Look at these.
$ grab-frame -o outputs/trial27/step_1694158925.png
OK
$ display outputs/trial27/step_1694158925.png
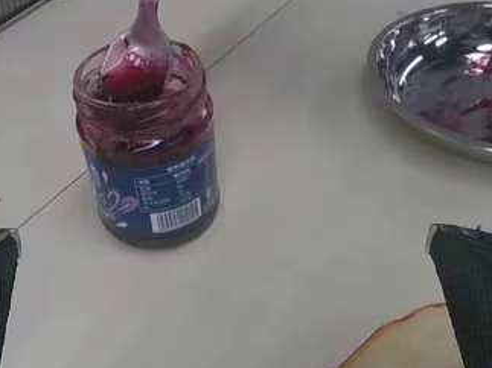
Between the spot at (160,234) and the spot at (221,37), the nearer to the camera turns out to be the spot at (160,234).
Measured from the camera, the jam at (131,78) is 0.229 m away.
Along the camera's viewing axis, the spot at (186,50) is 0.244 m out.
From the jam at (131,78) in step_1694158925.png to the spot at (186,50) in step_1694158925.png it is 0.028 m.
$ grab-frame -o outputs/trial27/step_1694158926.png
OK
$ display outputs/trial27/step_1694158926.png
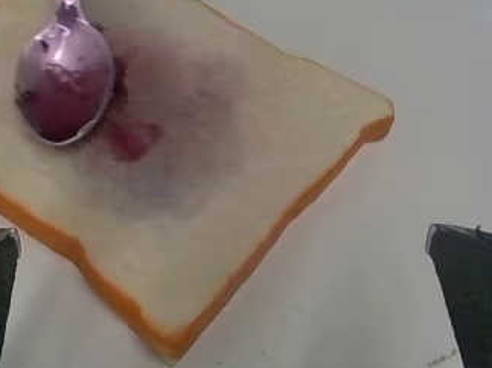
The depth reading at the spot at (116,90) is 0.185 m.
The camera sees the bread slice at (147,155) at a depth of 0.171 m.
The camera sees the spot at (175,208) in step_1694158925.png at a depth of 0.251 m.
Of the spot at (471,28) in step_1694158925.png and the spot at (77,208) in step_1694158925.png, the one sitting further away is the spot at (471,28) in step_1694158925.png.
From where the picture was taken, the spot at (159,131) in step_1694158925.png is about 0.225 m away.
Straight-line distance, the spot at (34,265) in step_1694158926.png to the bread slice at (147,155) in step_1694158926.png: 0.044 m.
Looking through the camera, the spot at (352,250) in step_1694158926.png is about 0.175 m away.
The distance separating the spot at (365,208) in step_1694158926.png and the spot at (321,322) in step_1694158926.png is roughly 0.040 m.
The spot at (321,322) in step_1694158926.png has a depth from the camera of 0.161 m.
